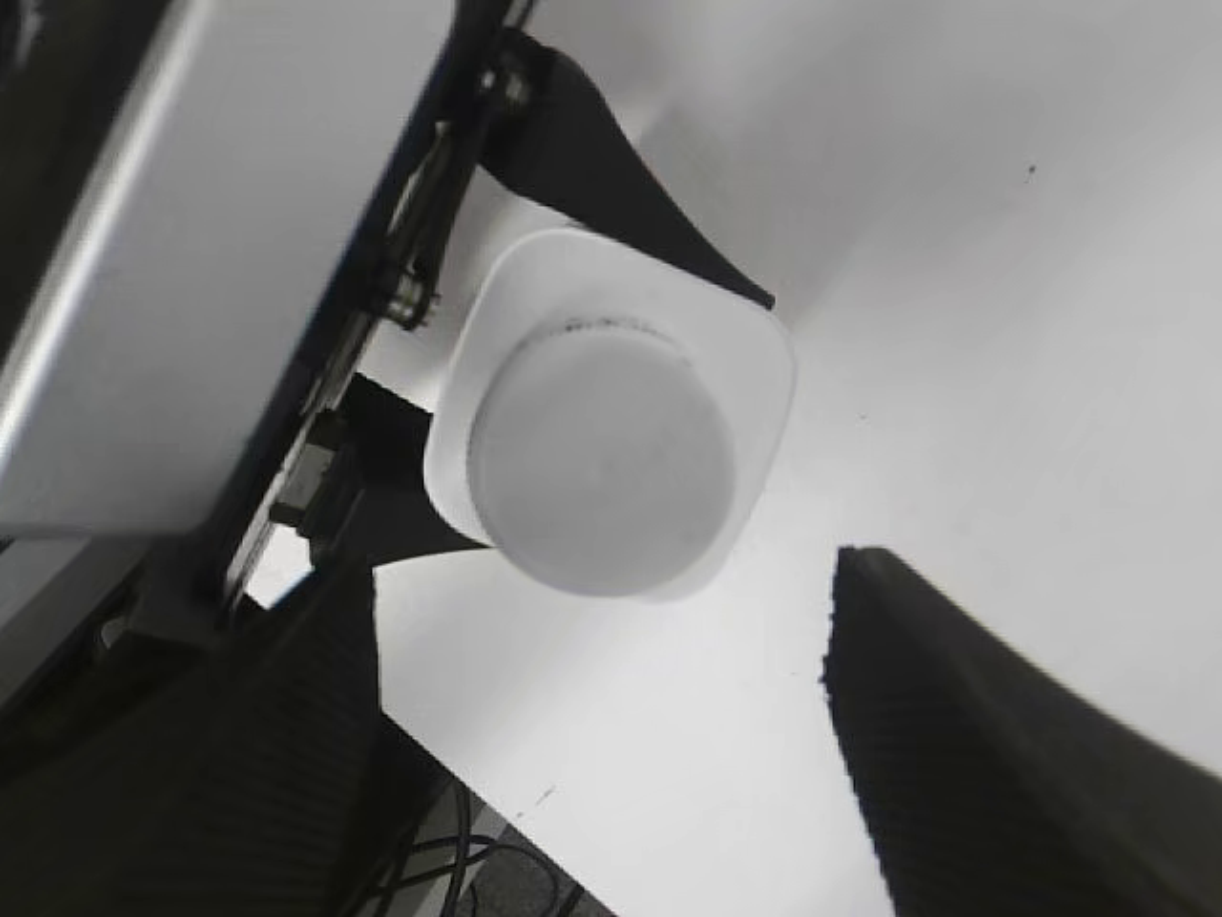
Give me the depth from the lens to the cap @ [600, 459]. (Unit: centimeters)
14.1 cm from the camera.
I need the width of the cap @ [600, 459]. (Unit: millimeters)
About 61 mm, judging by the image.
